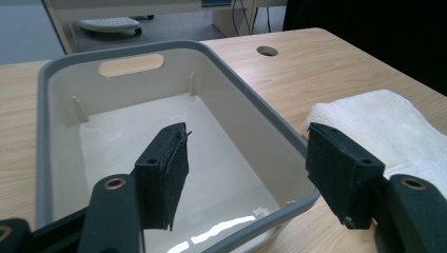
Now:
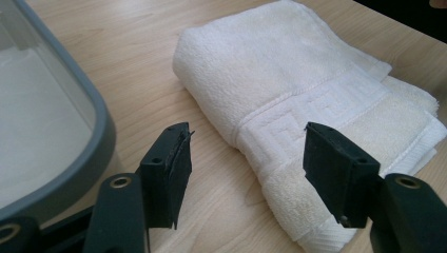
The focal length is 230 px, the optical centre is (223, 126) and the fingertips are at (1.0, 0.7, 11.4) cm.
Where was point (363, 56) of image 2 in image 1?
out of view
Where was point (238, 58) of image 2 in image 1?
[363, 132]
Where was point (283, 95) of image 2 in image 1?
[398, 165]
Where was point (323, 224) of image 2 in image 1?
out of view
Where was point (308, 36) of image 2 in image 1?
[406, 121]
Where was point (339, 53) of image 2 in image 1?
[434, 138]
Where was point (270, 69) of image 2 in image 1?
[386, 144]
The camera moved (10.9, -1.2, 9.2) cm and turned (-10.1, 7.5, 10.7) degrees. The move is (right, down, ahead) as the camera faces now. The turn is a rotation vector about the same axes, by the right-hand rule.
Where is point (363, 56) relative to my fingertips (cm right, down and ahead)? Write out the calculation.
Same point in image 1: out of view, so can't triangulate
Depth by eye ≈ 23.5 cm
Right of the camera ≈ 14.4 cm
Down from the camera ≈ -7.3 cm
Offset = (right, down, depth) - fingertips = (14.4, -7.3, 23.5) - (1.0, 0.7, 11.4) = (13.4, -8.0, 12.1) cm
Is that point where the fingertips would close? no
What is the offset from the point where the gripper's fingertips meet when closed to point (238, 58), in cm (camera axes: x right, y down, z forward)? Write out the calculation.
Same point in image 1: (363, 132)
Lens distortion: small
With the camera's turn undone = (363, 132) rotated by (10.1, -7.5, -10.7) degrees = (322, 70)
Disparity in x = 322 - 238 = 84 px
Pixels from centre = 322 - 223 = 99 px
Depth = (focal length × move right - pixels from centre × move ahead) / disparity = (230 × 10.9 - 99 × 9.2) / 84 = (2507 - 910.8) / 84 = 1596.2 / 84 = 19.0 cm
Right of the camera = (x - centre x) × depth / focal length = (238 - 223) × 19.0 / 230 = 1.2 cm
Down from the camera = (y - centre y) × depth / focal length = (58 - 126) × 19.0 / 230 = -5.6 cm
Offset = (right, down, depth) - fingertips = (1.2, -5.6, 19.0) - (1.0, 0.7, 11.4) = (0.2, -6.3, 7.6) cm
Is that point where the fingertips would close? no
